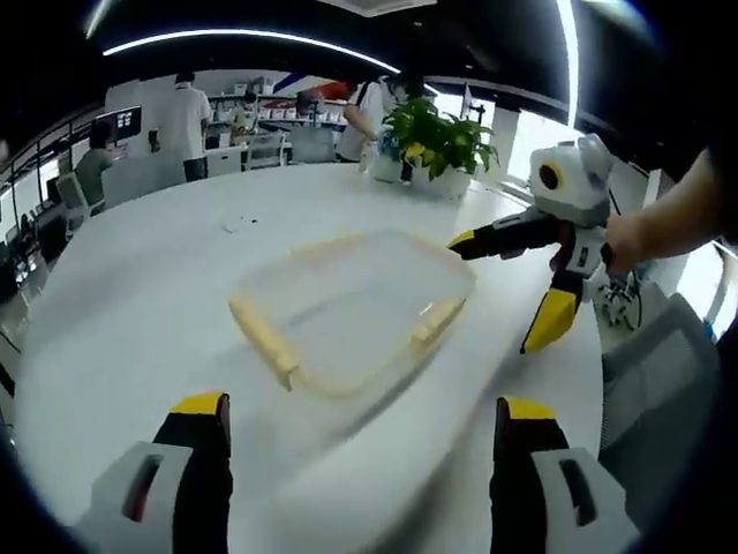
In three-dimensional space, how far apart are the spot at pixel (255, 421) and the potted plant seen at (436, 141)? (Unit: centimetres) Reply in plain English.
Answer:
My estimate is 74.9 cm.
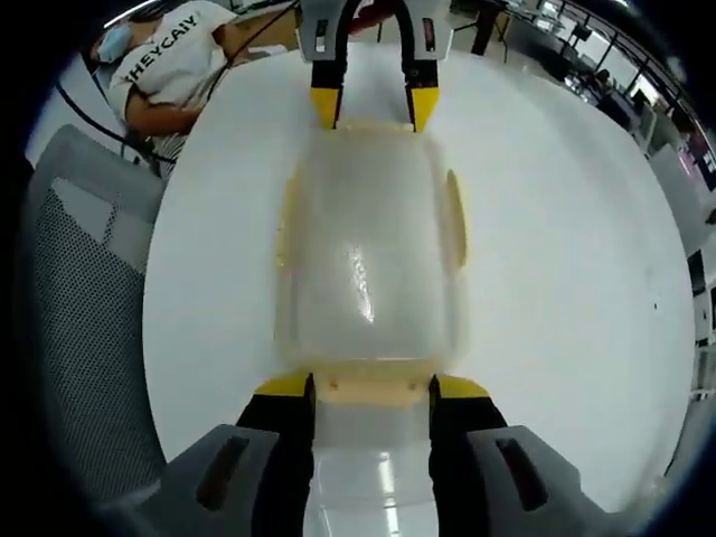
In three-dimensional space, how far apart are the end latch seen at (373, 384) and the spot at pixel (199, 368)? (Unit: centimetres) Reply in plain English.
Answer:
My estimate is 11.8 cm.
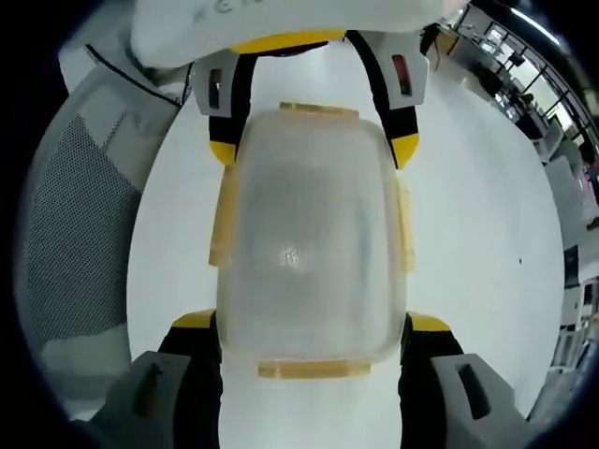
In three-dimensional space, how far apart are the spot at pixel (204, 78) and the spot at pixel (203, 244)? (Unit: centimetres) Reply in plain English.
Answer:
My estimate is 14.5 cm.
